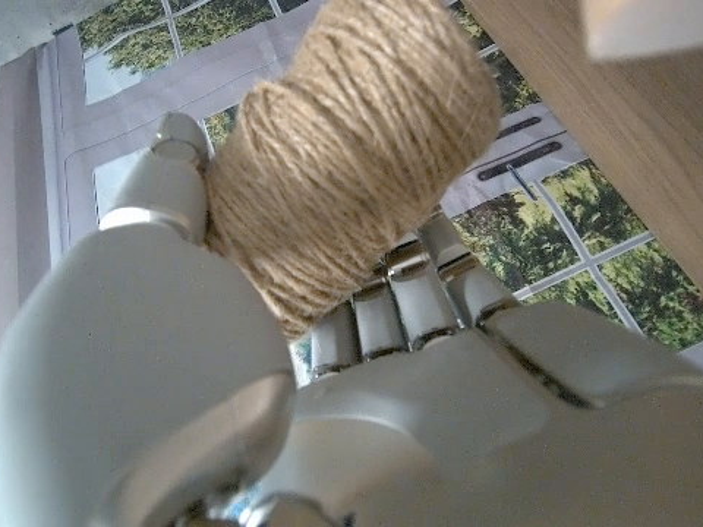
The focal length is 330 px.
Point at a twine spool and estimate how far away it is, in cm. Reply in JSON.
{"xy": [359, 133], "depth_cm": 8.4}
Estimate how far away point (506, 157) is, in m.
0.447
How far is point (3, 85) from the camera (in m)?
0.695
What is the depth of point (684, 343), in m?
0.359
